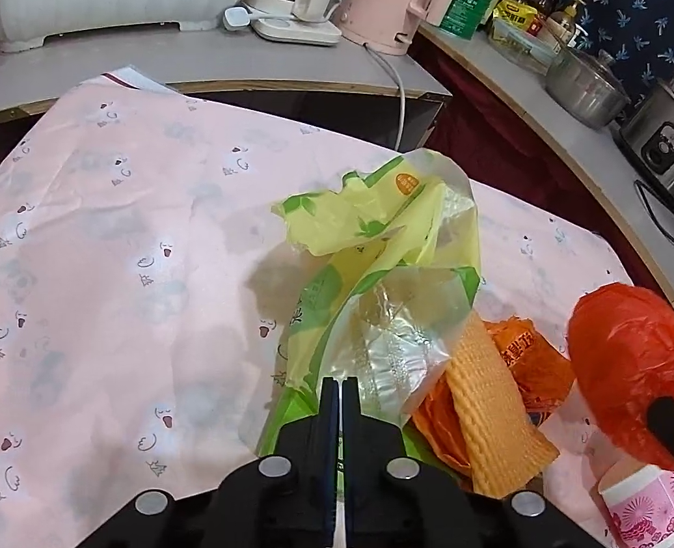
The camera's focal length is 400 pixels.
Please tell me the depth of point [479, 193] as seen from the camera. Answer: About 0.385 meters from the camera.
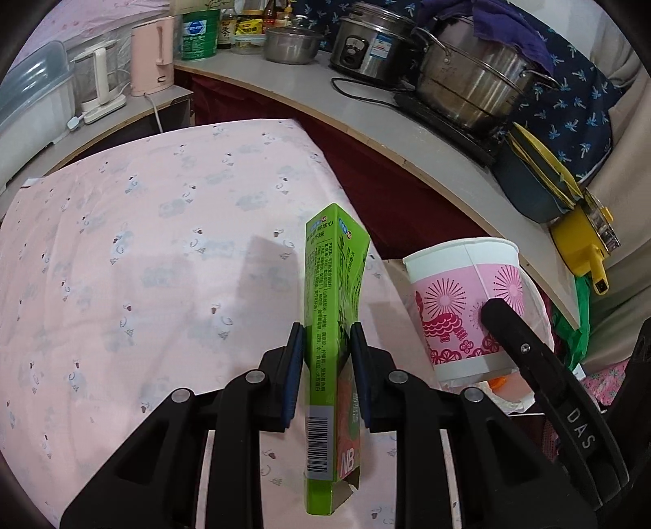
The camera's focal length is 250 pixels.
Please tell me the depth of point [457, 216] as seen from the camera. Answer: About 0.428 meters from the camera.
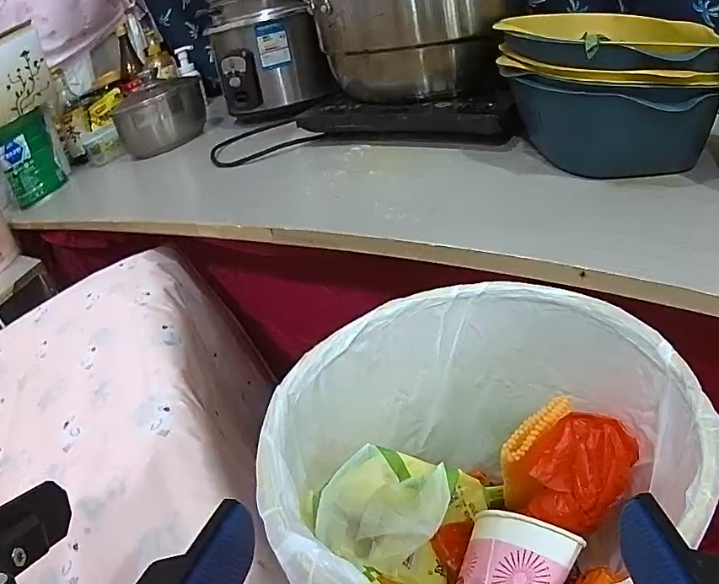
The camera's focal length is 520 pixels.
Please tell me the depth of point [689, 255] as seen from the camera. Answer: About 0.322 meters from the camera.
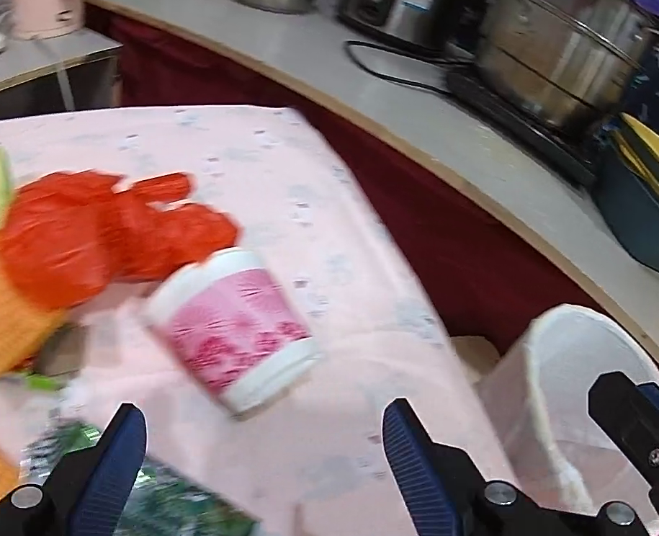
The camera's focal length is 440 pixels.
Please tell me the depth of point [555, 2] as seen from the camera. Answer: About 0.484 meters from the camera.
